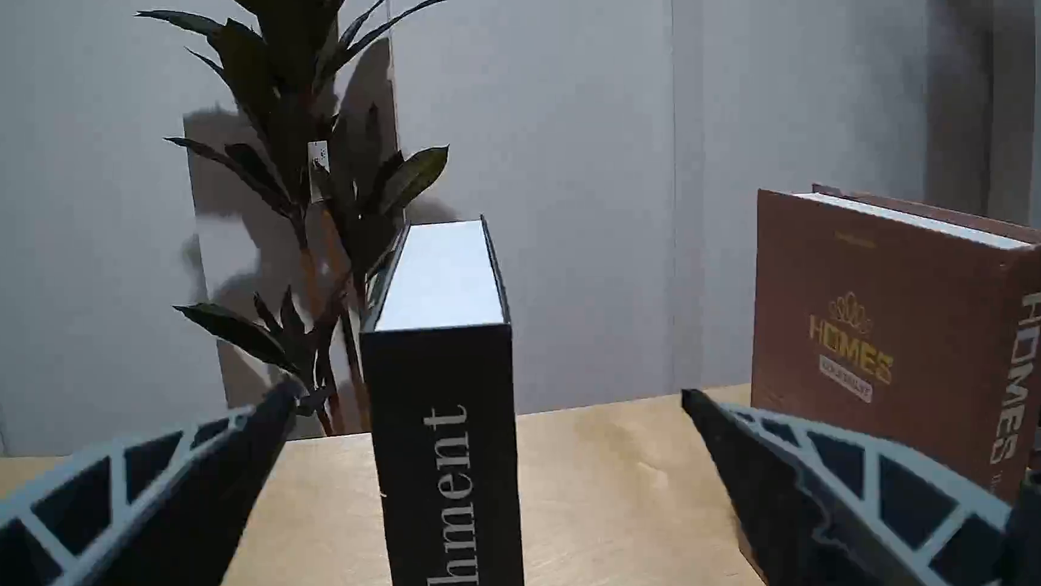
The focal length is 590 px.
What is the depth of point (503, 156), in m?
1.638
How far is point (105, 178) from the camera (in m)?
1.456
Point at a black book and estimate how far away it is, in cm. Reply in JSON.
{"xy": [439, 329], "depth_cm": 14.9}
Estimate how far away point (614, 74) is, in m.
1.636
